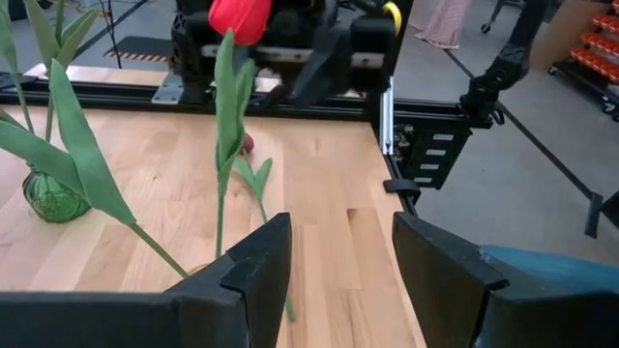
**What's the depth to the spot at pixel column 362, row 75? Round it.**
29 centimetres or so.

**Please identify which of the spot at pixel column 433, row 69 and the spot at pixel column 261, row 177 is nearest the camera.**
The spot at pixel column 261, row 177 is closest.

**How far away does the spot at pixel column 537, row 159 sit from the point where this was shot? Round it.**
Roughly 225 centimetres.

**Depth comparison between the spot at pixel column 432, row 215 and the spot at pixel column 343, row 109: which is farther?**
The farther one is the spot at pixel column 432, row 215.

